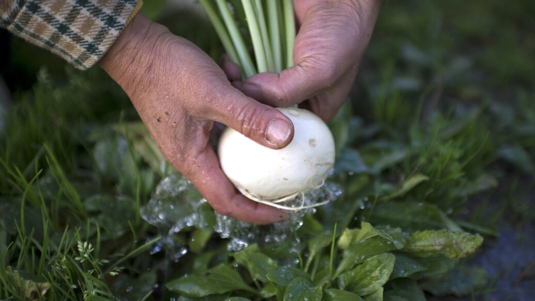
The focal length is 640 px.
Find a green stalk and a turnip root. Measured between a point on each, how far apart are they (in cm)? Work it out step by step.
Green stalk: pixel (203, 2), depth ≈ 47.6 cm
Turnip root: pixel (280, 163), depth ≈ 40.7 cm
Gap in the image plane ≈ 12.8 cm
Depth gap = 47.6 - 40.7 = 6.9 cm
Distance = sqrt(gap in the image plane^2 + depth gap^2) = sqrt(12.8^2 + 6.9^2) = 14.5 cm
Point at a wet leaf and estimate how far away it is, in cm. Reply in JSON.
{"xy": [209, 283], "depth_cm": 40.5}
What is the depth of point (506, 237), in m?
0.488
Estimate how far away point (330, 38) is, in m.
0.420
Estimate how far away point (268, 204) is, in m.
0.438
